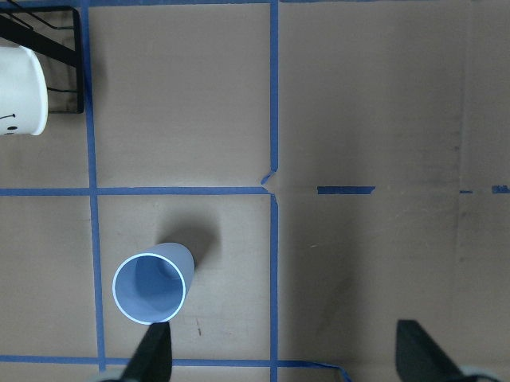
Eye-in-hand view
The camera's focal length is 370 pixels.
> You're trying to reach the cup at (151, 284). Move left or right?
Left.
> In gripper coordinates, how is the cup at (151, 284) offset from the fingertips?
5.8 inches left, 3.6 inches down and 11.8 inches forward.
